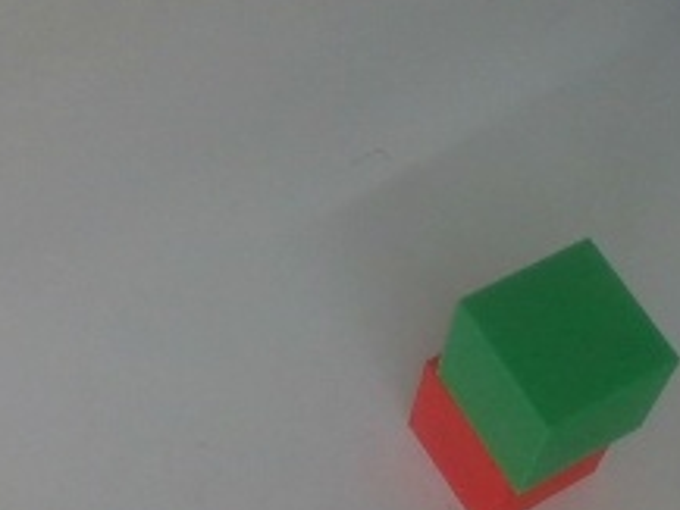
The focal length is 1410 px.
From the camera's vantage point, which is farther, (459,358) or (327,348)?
(327,348)

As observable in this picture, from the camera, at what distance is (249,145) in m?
0.584

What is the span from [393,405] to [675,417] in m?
0.106

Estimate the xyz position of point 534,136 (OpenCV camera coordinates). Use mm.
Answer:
(82, -50, 593)

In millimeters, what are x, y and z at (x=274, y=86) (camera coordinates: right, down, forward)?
(-27, -71, 601)

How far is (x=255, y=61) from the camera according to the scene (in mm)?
608

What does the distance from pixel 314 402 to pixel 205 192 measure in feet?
0.337

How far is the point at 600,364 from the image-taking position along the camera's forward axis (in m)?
0.423

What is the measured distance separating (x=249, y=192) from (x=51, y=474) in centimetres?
13.8

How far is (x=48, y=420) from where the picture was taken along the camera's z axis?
0.513 meters

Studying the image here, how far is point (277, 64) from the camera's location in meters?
0.608

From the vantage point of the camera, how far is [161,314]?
0.540 metres

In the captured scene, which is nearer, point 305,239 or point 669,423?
point 669,423

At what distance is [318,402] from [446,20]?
0.646 feet

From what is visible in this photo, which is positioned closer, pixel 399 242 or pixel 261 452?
pixel 261 452

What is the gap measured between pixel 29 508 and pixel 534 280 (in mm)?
192

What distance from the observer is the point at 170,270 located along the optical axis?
550mm

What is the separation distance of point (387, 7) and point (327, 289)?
0.149 m

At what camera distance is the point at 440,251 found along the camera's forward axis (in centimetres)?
55.9

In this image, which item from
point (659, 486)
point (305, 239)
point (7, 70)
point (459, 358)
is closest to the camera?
point (459, 358)

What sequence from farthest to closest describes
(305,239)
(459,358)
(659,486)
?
(305,239)
(659,486)
(459,358)

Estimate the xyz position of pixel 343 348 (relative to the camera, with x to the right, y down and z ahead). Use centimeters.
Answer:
(0.1, 3.5, 53.4)

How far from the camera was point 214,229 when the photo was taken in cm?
56.1
